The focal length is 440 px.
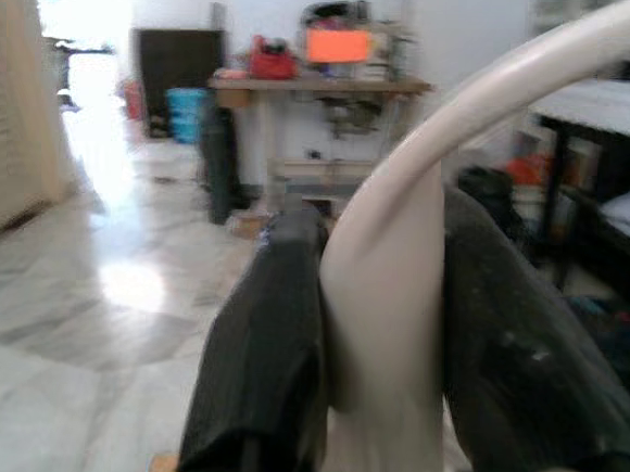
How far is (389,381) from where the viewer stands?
0.070 metres

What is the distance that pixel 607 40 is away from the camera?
7.5 cm

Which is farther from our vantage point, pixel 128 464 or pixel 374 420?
pixel 128 464

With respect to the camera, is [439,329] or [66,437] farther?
[66,437]

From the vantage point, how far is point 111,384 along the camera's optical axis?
1.175 meters

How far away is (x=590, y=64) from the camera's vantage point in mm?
77

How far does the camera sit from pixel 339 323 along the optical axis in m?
0.070

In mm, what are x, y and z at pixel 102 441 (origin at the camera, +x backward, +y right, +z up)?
(-1027, -487, -470)

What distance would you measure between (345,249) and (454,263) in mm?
18

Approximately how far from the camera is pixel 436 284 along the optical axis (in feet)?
0.220

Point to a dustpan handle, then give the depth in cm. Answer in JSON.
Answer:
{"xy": [391, 294], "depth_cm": 6.5}

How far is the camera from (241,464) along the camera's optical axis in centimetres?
8.7

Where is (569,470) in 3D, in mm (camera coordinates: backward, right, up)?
(-80, 46, -42)

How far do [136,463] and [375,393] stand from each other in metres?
1.100

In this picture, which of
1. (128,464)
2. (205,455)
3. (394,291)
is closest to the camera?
(394,291)

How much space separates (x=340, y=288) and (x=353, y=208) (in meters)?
0.013

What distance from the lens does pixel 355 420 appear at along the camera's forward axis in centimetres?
7.4

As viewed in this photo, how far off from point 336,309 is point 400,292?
0.011 m
